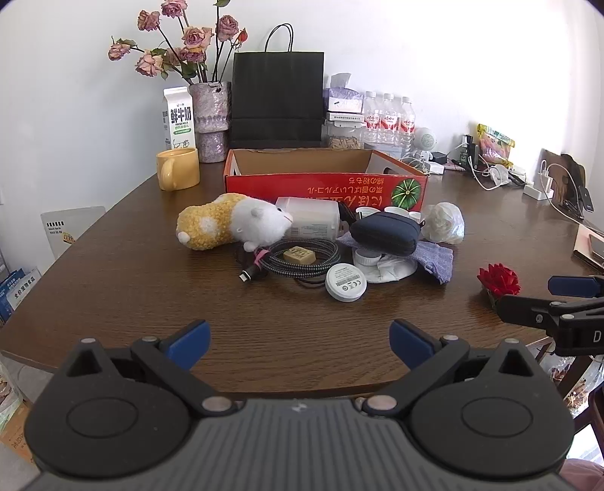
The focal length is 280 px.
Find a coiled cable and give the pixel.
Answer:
(296,270)

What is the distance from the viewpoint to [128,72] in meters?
0.67

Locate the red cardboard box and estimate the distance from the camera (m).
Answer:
(325,185), 0.402 m

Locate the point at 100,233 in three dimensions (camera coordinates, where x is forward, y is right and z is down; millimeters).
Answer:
(378, -327, -31)

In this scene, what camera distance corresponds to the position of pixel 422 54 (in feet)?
2.32

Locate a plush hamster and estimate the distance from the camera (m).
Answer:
[234, 221], 0.305 m

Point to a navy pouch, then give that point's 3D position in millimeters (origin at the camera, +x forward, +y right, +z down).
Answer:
[385,232], at (269, 84, -19)

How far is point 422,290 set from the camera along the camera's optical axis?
0.920 ft

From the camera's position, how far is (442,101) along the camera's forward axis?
79.2 centimetres

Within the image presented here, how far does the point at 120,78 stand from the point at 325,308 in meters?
0.99

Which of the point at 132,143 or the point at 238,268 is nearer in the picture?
the point at 238,268

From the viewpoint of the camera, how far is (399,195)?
0.43m

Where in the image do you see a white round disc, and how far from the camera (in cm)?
(345, 282), 26.7 cm

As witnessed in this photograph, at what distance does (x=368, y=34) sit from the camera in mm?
675

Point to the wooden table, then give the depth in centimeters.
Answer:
[113,272], 28.9 centimeters

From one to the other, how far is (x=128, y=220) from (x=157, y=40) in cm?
68.0

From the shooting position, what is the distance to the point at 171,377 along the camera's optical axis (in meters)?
0.07

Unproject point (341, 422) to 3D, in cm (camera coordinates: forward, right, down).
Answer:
(5.2, 0.9, 3.6)

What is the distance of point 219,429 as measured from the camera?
0.05m

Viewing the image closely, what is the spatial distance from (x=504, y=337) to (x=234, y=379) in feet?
0.82

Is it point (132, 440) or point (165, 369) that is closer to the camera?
point (132, 440)

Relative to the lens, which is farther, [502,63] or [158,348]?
[502,63]

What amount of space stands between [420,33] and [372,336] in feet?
3.20
